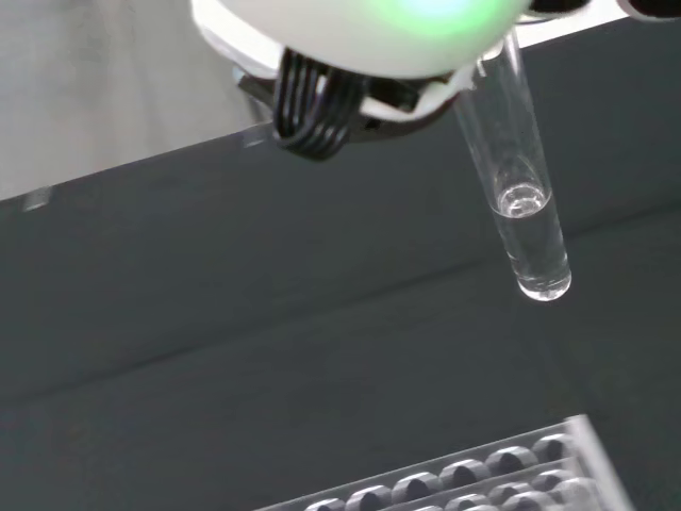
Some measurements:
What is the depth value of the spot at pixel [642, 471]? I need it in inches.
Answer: Somewhere near 15.0 inches.
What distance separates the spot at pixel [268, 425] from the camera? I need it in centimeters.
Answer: Around 45.2 centimeters.
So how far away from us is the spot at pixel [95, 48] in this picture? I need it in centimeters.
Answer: That's 107.0 centimeters.
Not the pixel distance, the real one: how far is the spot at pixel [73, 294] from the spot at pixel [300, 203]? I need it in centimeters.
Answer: My estimate is 22.6 centimeters.
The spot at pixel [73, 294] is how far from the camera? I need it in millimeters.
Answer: Around 600 millimeters.
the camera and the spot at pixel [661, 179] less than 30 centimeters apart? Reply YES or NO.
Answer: NO
